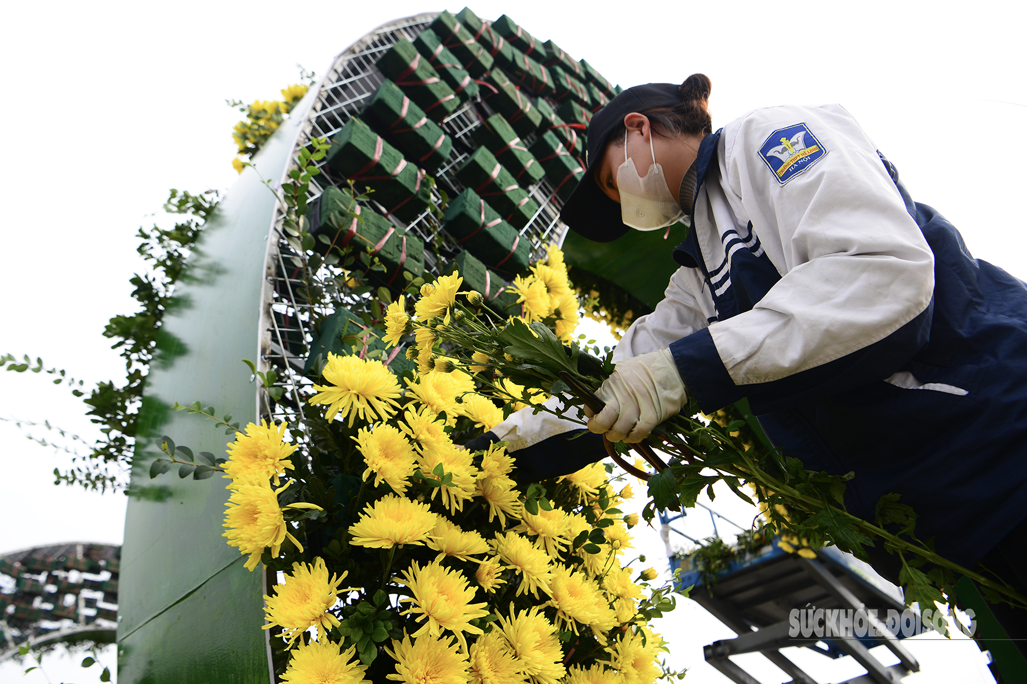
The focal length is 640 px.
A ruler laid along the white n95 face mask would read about 0.148 m.
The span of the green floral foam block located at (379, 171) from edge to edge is 0.106 m.
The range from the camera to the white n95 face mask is 0.909 m.
